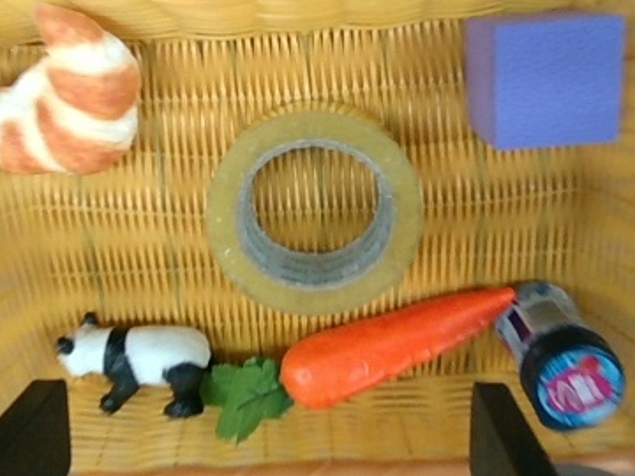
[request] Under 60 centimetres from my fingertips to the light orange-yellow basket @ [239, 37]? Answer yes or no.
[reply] Yes
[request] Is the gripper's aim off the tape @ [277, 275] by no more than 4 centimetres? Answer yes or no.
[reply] Yes
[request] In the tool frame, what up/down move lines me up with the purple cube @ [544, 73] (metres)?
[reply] The up/down move of the end effector in its own frame that lines it up with the purple cube @ [544, 73] is 0.091 metres up.
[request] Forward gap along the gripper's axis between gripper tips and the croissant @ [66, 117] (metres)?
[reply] Approximately 0.185 metres.
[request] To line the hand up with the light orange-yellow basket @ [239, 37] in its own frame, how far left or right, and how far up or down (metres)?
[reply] Move the gripper 0.031 metres to the left and 0.114 metres up.
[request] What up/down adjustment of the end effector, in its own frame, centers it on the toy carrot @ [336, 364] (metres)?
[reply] The gripper's vertical error to the toy carrot @ [336, 364], expressed in its own frame, is 0.072 metres down.
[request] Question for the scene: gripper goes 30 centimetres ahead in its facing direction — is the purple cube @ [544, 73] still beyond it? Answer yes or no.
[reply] No
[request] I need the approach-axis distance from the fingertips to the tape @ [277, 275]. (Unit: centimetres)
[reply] Roughly 20.3 centimetres ahead of the tips.
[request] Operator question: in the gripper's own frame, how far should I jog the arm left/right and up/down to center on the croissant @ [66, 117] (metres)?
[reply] To center the croissant @ [66, 117] on the tool axis, the gripper moves 0.114 metres to the left and 0.070 metres up.
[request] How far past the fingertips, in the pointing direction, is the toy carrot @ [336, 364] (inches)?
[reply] 8.8 inches.
